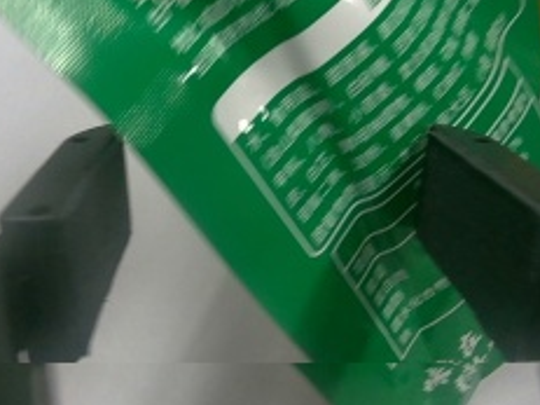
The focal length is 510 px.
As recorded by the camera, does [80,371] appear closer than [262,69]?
No

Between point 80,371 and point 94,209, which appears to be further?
point 80,371

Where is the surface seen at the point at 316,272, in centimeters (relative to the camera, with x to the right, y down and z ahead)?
(0.9, 1.3, 9.8)

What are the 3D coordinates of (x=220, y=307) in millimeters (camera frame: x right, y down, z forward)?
(-16, 34, 164)

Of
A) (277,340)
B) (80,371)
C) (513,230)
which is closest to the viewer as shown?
(513,230)

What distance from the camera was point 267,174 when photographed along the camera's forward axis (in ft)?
0.298

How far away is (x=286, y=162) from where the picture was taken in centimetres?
9.2

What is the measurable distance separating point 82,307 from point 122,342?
0.072 metres

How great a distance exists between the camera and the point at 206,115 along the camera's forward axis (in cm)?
9.2

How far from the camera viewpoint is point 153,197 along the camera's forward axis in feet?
0.599

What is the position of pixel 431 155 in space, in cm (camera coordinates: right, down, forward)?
(3.2, -0.9, 10.1)

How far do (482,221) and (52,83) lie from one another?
180 millimetres

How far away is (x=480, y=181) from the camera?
0.088 meters

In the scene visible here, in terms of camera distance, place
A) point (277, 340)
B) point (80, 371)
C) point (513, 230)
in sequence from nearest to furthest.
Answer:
point (513, 230) → point (80, 371) → point (277, 340)

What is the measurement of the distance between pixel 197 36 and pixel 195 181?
0.025 m

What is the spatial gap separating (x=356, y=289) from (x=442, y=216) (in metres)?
0.022

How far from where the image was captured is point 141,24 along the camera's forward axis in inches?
3.15

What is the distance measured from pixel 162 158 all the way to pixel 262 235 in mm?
23

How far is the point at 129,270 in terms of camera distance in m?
0.162

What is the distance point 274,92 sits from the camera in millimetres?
99

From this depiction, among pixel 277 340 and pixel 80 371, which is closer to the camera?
pixel 80 371

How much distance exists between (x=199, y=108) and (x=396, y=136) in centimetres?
3.9

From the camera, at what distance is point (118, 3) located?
7.9 centimetres
